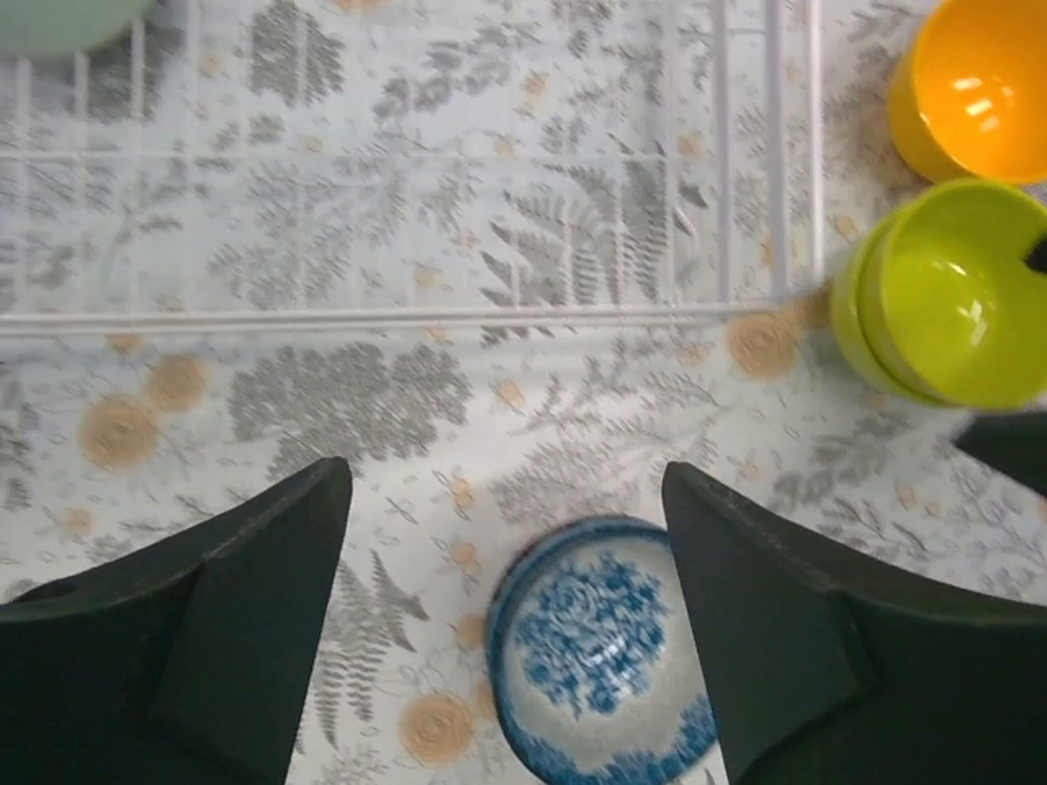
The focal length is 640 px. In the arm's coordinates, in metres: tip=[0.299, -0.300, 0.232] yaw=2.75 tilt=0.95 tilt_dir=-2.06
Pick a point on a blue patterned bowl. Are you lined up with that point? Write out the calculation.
Blue patterned bowl: at (601, 704)
Going straight down, the gripper lands at: (458, 456)
Error right in the image: about 0.068 m
Error up in the image: about -0.120 m
Image right, in the arm's axes = (cos(yaw), sin(yaw)) = (cos(2.75), sin(2.75)) = (-0.924, 0.382)
Image up, in the arm's axes = (-sin(yaw), cos(yaw)) = (-0.382, -0.924)
Move = error right * image right + error up * image up = 0.068 * (-0.924, 0.382) + (-0.120) * (-0.382, -0.924) = (-0.017, 0.137) m
Goal = tip + move = (0.299, -0.300) + (-0.017, 0.137) = (0.282, -0.163) m
Distance to move = sqrt((-0.017)^2 + 0.137^2) = 0.138 m
Lined up (within 0.02 m)? 0.138 >= 0.02, so no
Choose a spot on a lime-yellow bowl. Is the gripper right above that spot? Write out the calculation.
Lime-yellow bowl: at (951, 295)
Going straight down, the gripper lands at: (458, 456)
Error right in the image: about 0.271 m
Error up in the image: about 0.090 m
Image right, in the arm's axes = (cos(yaw), sin(yaw)) = (cos(2.75), sin(2.75)) = (-0.924, 0.382)
Image up, in the arm's axes = (-sin(yaw), cos(yaw)) = (-0.382, -0.924)
Move = error right * image right + error up * image up = 0.271 * (-0.924, 0.382) + 0.090 * (-0.382, -0.924) = (-0.285, 0.020) m
Goal = tip + move = (0.299, -0.300) + (-0.285, 0.020) = (0.014, -0.280) m
Distance to move = sqrt((-0.285)^2 + 0.020^2) = 0.286 m
Lined up (within 0.02 m)? 0.286 >= 0.02, so no
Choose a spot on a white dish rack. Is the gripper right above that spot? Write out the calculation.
White dish rack: at (187, 192)
Going straight down, the gripper lands at: (458, 456)
Error right in the image: about -0.151 m
Error up in the image: about 0.144 m
Image right, in the arm's axes = (cos(yaw), sin(yaw)) = (cos(2.75), sin(2.75)) = (-0.924, 0.382)
Image up, in the arm's axes = (-sin(yaw), cos(yaw)) = (-0.382, -0.924)
Move = error right * image right + error up * image up = -0.151 * (-0.924, 0.382) + 0.144 * (-0.382, -0.924) = (0.085, -0.191) m
Goal = tip + move = (0.299, -0.300) + (0.085, -0.191) = (0.384, -0.491) m
Distance to move = sqrt(0.085^2 + (-0.191)^2) = 0.209 m
Lined up (within 0.02 m)? 0.209 >= 0.02, so no
